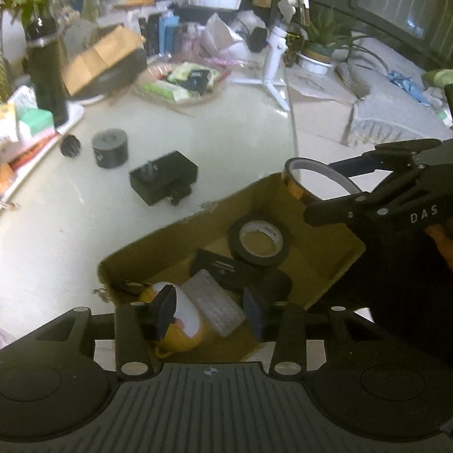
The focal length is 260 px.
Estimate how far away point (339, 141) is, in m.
1.327
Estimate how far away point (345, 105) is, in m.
1.147
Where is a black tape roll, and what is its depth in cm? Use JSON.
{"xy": [260, 240], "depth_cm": 31.3}
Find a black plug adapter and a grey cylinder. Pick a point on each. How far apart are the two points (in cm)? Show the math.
Black plug adapter: at (162, 176), depth: about 33.9 cm
Grey cylinder: at (110, 146), depth: about 35.3 cm
Gap in the image plane: about 10.0 cm
Depth gap = 35.3 - 33.9 = 1.4 cm
Distance = sqrt(gap in the image plane^2 + depth gap^2) = sqrt(10.0^2 + 1.4^2) = 10.1 cm
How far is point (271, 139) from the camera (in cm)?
47.9
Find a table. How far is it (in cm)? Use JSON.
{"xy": [230, 132], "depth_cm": 47.3}
